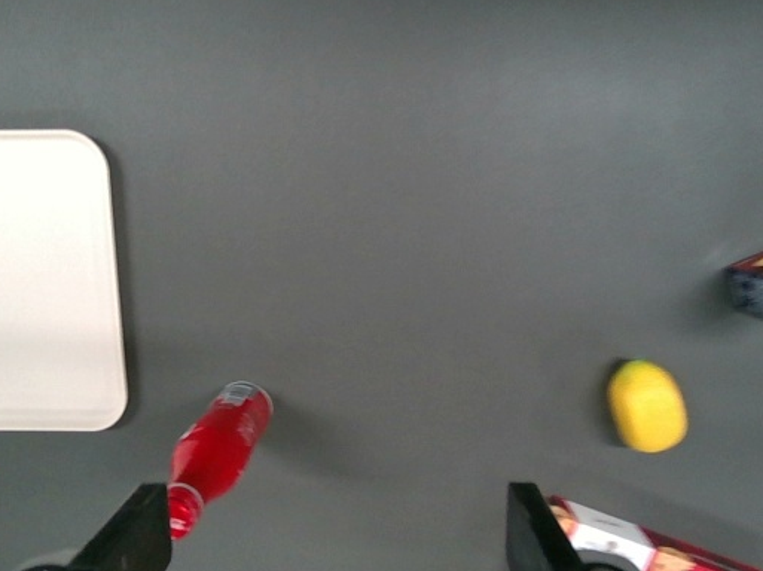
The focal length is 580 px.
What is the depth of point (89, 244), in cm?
49.8
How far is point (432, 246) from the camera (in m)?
0.497
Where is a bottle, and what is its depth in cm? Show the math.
Pixel: (210, 455)
Edges: (183, 434), (237, 481)
Size in pixels = √((237 - 183)² + (481 - 434)²) = 72 px
Real size ≈ 5.3 cm
Distance = focal length × real size / size in pixels = 580 × 5.3 / 72 = 42.7 cm
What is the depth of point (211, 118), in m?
0.480
